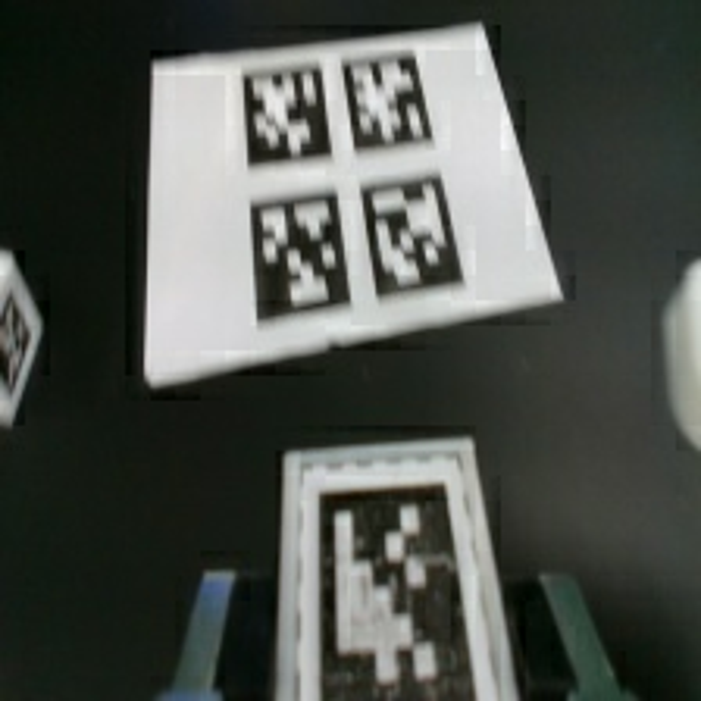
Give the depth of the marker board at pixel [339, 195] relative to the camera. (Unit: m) 0.274 metres.
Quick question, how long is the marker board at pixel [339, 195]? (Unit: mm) 211 millimetres.
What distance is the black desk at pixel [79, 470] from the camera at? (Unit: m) 0.213 metres.
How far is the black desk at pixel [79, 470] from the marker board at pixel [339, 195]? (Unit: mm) 147 millimetres.
